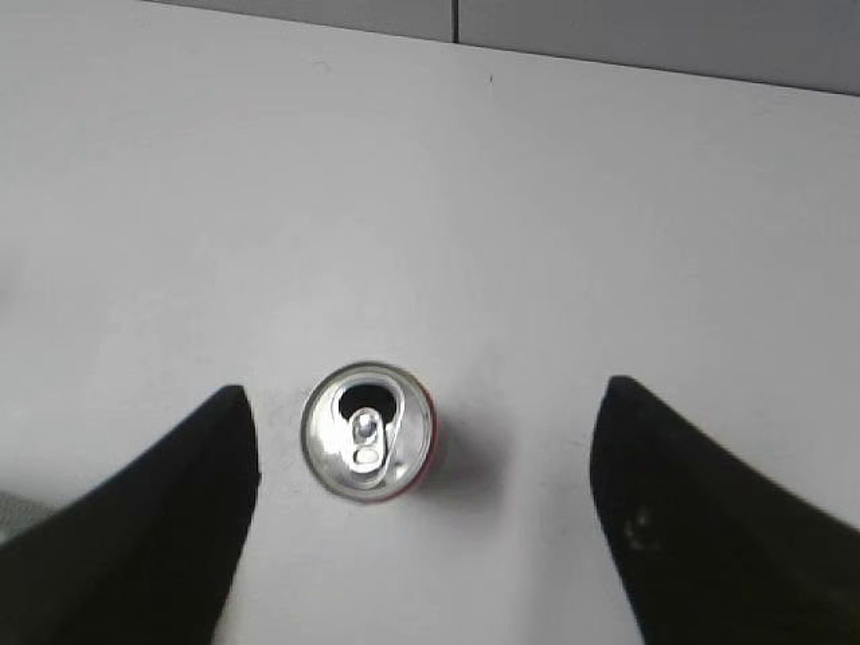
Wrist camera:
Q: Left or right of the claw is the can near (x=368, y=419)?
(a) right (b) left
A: b
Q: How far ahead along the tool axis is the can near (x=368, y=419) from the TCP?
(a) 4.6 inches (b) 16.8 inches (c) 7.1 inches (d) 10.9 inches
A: a
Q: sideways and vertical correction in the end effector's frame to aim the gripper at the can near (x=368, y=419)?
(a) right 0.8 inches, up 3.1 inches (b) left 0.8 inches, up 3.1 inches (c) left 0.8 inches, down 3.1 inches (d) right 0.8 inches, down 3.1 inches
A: c
